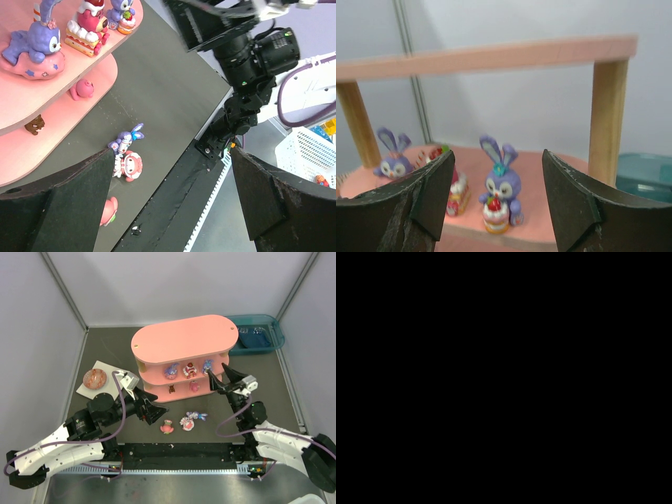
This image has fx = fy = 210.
(1) What's the straight-line gap from fingertip to the cake seen at x=496, y=218 in cm?
Solution: 7.5 cm.
